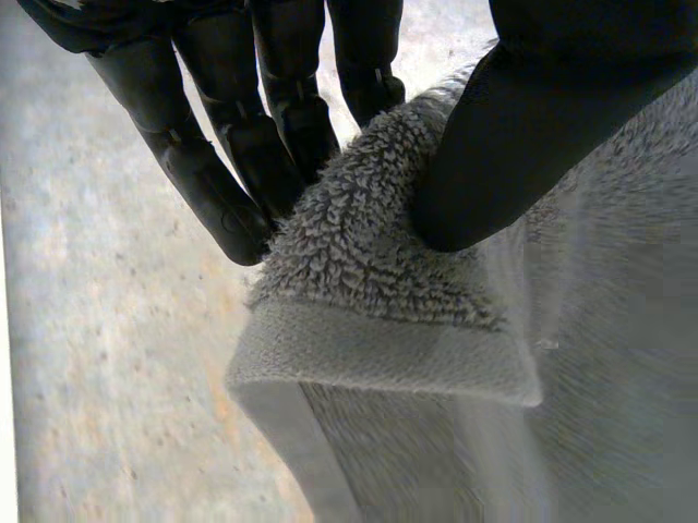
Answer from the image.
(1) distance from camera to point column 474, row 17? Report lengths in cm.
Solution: 131 cm
